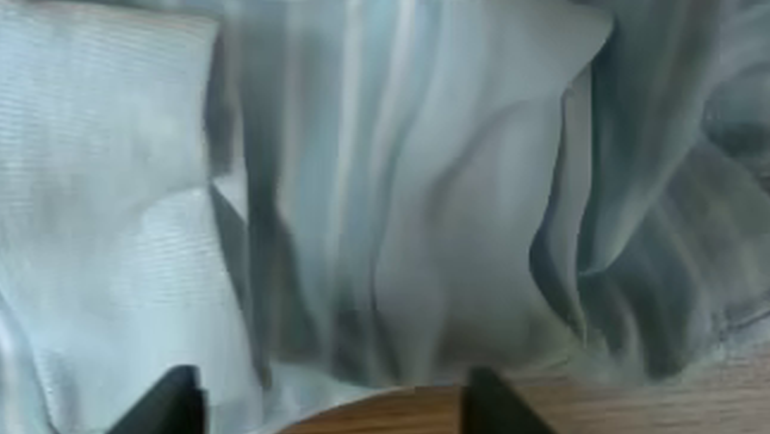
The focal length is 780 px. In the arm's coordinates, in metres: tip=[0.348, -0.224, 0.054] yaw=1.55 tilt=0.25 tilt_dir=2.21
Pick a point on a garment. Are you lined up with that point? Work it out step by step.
Garment: at (330, 141)
Going straight down, the gripper lands at: (285, 248)
Error right in the picture ≈ 0.008 m
Error up in the picture ≈ 0.019 m
Picture right, in the arm's axes = (cos(yaw), sin(yaw)) = (cos(1.55), sin(1.55)) = (0.021, 1.000)
Picture up, in the arm's axes = (-sin(yaw), cos(yaw)) = (-1.000, 0.021)
Move = error right × picture right + error up × picture up = 0.008 × (0.021, 1.000) + 0.019 × (-1.000, 0.021) = (-0.019, 0.008) m
Goal = tip + move = (0.348, -0.224) + (-0.019, 0.008) = (0.329, -0.216) m
Distance to move = √((-0.019)² + 0.008²) = 0.021 m
Lined up (within 0.02 m)? 0.021 ≥ 0.02, so no
